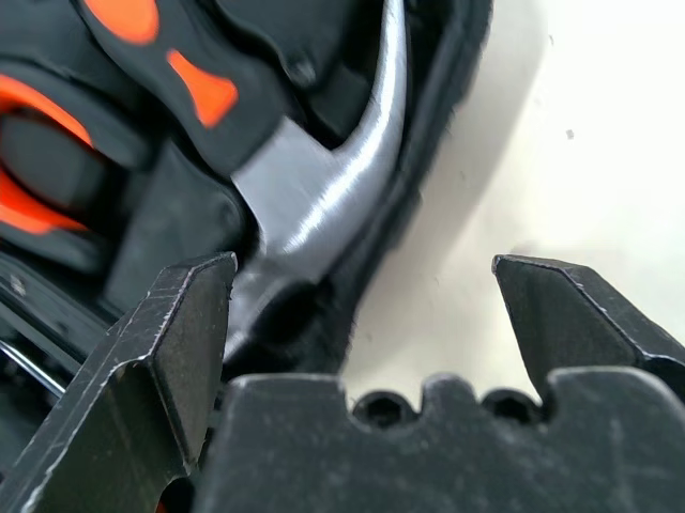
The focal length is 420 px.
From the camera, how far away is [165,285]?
0.075 metres

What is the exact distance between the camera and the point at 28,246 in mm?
132

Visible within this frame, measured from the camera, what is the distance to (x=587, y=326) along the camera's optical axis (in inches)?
2.81

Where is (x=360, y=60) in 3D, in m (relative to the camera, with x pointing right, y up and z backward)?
(0.006, 0.049, -0.108)

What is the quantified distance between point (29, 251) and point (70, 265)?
1.8 cm

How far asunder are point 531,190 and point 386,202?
4.0cm

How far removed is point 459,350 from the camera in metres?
0.119

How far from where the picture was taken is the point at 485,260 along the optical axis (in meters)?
0.115

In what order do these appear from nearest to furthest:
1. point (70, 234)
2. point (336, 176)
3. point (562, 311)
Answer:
1. point (562, 311)
2. point (336, 176)
3. point (70, 234)

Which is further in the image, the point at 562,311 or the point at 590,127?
the point at 590,127

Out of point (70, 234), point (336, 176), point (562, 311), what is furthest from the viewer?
point (70, 234)

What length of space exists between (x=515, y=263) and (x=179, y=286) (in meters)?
0.072

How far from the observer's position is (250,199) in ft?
0.353

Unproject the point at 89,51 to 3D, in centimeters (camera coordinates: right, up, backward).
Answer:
(-7.0, 5.6, -11.7)

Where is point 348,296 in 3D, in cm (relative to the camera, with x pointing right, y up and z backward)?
(0.3, -1.1, -11.1)

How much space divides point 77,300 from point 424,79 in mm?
116

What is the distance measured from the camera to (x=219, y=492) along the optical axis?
1.59 inches

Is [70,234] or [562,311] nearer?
[562,311]

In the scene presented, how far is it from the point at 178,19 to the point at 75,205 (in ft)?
0.209

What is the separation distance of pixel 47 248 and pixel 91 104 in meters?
0.047

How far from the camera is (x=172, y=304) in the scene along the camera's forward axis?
69 millimetres

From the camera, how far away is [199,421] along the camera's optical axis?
75 mm
